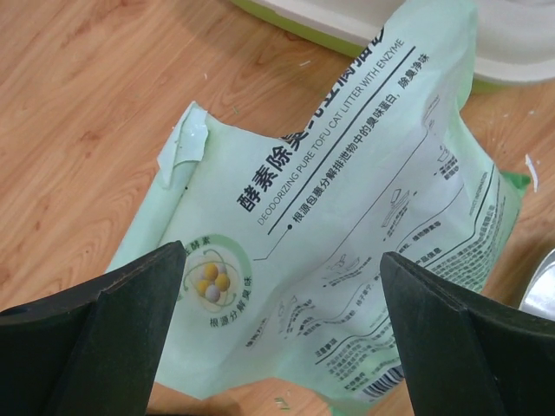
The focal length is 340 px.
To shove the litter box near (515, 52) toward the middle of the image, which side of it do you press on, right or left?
Right.

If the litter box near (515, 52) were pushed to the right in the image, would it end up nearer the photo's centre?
No.

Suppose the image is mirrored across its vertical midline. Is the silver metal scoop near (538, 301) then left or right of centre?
Left.

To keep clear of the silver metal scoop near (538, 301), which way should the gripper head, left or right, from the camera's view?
Left.

